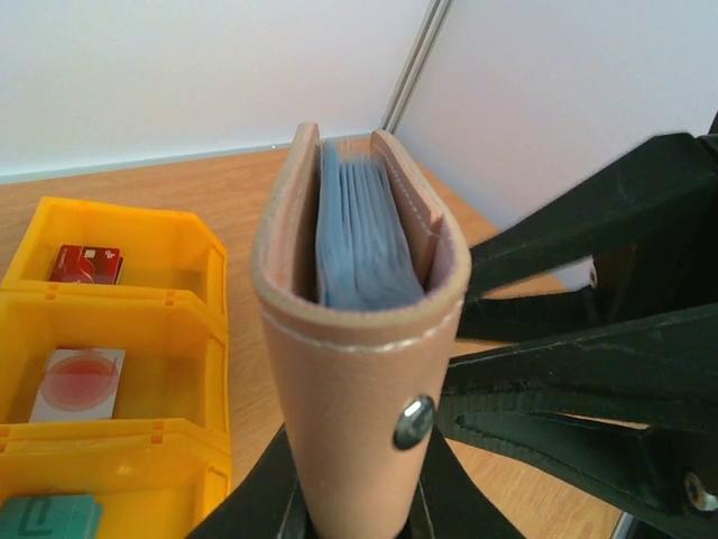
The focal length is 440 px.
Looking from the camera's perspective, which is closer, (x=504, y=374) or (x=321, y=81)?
(x=504, y=374)

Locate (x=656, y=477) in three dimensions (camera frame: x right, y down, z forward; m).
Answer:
(0.070, 0.049, 0.102)

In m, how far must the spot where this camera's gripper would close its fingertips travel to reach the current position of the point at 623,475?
0.065

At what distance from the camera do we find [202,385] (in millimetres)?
375

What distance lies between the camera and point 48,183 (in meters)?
0.531

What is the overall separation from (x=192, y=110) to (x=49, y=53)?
0.190 metres

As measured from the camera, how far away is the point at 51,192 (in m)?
0.523

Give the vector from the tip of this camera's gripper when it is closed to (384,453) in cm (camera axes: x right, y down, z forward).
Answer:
(0.2, -1.4, -5.0)

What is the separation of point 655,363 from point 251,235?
1.806 feet

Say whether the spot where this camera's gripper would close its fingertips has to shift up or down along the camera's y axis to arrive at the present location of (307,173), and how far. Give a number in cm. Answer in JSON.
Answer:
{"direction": "up", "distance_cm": 4.9}

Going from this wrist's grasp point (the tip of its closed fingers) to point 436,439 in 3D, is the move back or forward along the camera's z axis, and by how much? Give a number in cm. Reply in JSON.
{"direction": "back", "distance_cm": 2.4}

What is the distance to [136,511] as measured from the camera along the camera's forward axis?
1.073 feet

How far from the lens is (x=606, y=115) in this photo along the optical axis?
679 millimetres

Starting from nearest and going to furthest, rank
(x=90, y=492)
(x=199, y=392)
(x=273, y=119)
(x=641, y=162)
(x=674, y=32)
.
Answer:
(x=641, y=162)
(x=90, y=492)
(x=199, y=392)
(x=674, y=32)
(x=273, y=119)

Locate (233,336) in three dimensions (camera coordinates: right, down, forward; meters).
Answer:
(-0.130, 0.075, 0.468)

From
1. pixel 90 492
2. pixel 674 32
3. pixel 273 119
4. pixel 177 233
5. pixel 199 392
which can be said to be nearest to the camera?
pixel 90 492

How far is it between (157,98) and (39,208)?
0.258m

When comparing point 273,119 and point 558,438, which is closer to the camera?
point 558,438

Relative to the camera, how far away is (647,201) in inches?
3.76

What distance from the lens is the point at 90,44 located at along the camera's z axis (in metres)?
0.497

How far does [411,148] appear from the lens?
95.8cm

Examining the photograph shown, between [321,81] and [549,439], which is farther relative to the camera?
[321,81]

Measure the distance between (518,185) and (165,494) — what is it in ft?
2.377

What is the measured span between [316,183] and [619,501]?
0.101 m

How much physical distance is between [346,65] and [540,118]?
1.151 ft

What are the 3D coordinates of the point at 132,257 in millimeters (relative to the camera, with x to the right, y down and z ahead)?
(-242, -9, 474)

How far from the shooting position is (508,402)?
0.090 meters
